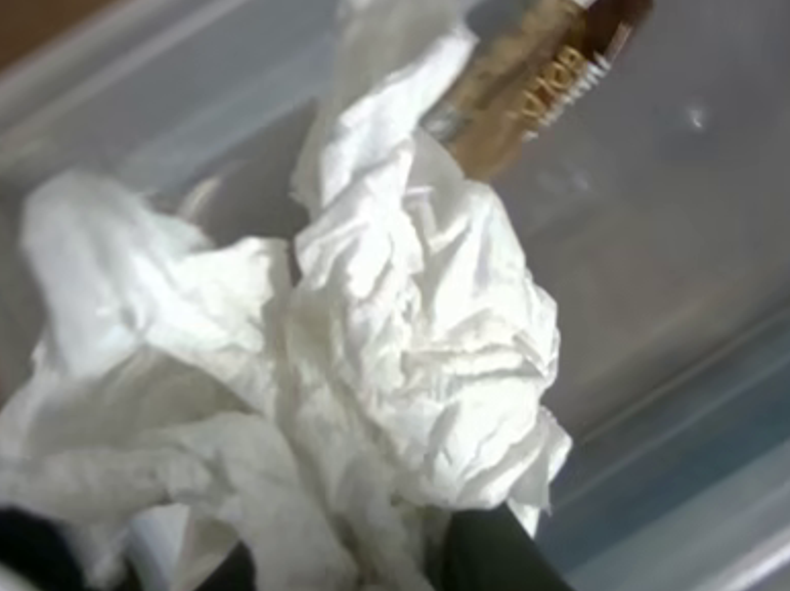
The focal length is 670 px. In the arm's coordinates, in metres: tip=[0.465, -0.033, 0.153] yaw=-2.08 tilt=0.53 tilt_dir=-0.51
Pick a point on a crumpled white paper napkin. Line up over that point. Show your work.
Crumpled white paper napkin: pixel (330, 356)
Going straight down, the gripper lands at: (383, 474)
Offset right in the picture ≈ -0.008 m
Offset up in the picture ≈ 0.016 m
Picture right, in the arm's axes = (cos(yaw), sin(yaw)) = (cos(-2.08), sin(-2.08)) = (-0.487, -0.873)
Picture up, in the arm's axes = (-sin(yaw), cos(yaw)) = (0.873, -0.487)
Move = offset right * picture right + offset up * picture up = -0.008 * (-0.487, -0.873) + 0.016 * (0.873, -0.487) = (0.018, -0.001) m
Goal = tip + move = (0.465, -0.033) + (0.018, -0.001) = (0.483, -0.034) m
Distance to move = sqrt(0.018^2 + (-0.001)^2) = 0.018 m
Already lined up (within 0.02 m)? 0.018 < 0.02, so yes
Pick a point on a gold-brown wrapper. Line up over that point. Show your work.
Gold-brown wrapper: pixel (543, 50)
Going straight down, the gripper lands at: (383, 474)
Offset right in the picture ≈ 0.057 m
Offset up in the picture ≈ 0.117 m
Picture right, in the arm's axes = (cos(yaw), sin(yaw)) = (cos(-2.08), sin(-2.08)) = (-0.487, -0.873)
Picture up, in the arm's axes = (-sin(yaw), cos(yaw)) = (0.873, -0.487)
Move = offset right * picture right + offset up * picture up = 0.057 * (-0.487, -0.873) + 0.117 * (0.873, -0.487) = (0.074, -0.107) m
Goal = tip + move = (0.465, -0.033) + (0.074, -0.107) = (0.539, -0.140) m
Distance to move = sqrt(0.074^2 + (-0.107)^2) = 0.130 m
Already lined up (within 0.02 m)? 0.130 >= 0.02, so no
